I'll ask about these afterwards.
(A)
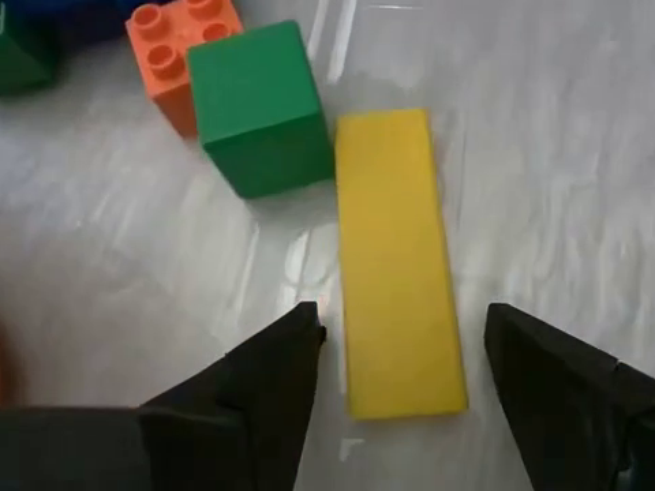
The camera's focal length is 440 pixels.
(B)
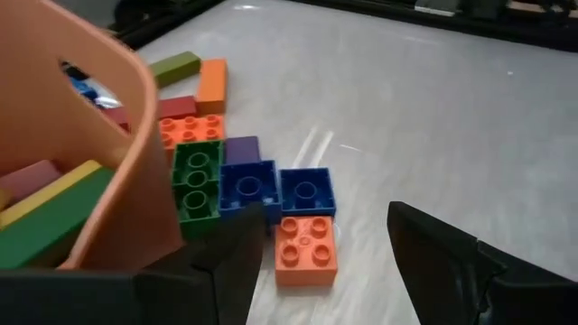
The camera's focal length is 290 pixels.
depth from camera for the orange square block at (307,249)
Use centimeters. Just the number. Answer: 15.3
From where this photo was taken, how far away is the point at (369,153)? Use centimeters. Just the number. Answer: 23.0
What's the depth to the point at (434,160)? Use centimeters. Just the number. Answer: 22.7
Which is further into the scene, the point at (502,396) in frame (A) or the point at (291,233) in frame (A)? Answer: point at (291,233) in frame (A)
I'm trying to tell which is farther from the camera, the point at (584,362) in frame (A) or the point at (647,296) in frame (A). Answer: point at (647,296) in frame (A)
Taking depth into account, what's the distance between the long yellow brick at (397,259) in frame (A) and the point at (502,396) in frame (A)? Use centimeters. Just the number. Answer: 3.8
